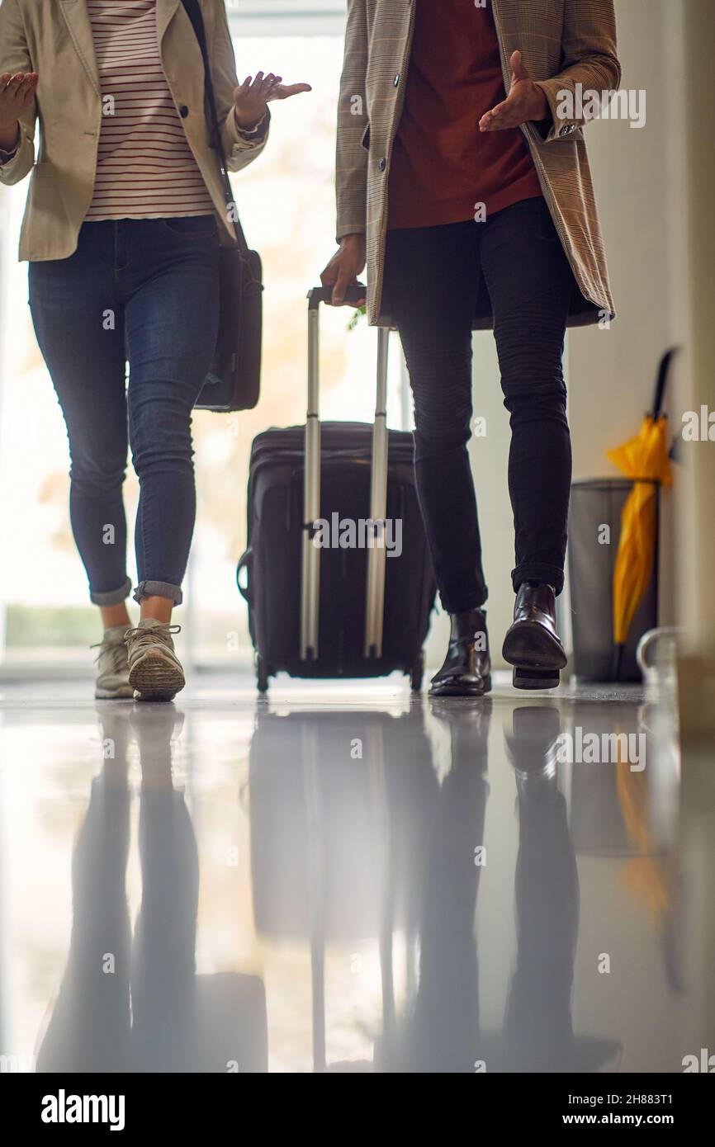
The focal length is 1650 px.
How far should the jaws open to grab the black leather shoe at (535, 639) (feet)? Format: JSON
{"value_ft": 0.3}
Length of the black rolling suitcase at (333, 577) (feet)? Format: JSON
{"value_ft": 3.3}
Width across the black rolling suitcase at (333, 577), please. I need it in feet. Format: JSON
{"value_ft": 1.5}
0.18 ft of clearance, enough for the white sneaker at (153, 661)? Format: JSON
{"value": false}
